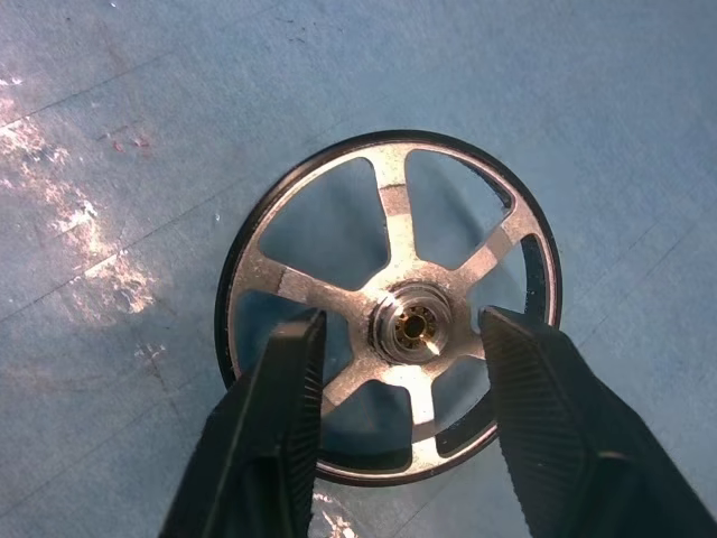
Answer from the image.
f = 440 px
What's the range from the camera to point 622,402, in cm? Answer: approx. 6.8 centimeters
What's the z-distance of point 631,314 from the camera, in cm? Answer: approx. 17.4 centimeters
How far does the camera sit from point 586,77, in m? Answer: approx. 0.178 meters
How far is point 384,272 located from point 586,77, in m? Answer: approx. 0.139 meters
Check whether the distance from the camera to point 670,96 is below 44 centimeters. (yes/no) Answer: yes
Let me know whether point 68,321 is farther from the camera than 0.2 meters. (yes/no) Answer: no
